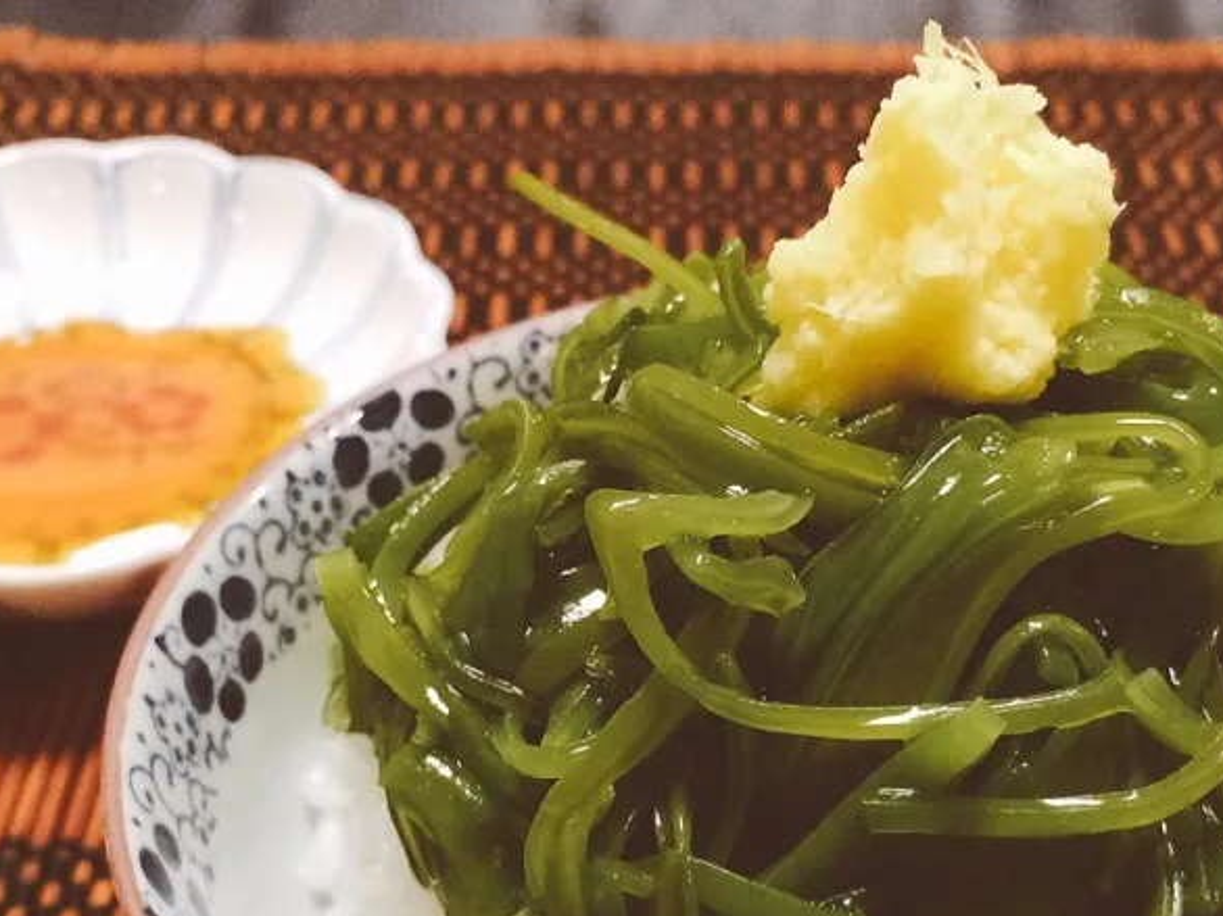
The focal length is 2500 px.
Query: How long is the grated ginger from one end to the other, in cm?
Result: 2.8 cm
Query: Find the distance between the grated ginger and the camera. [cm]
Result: 17.8 cm
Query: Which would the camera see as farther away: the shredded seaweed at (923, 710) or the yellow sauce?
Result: the yellow sauce
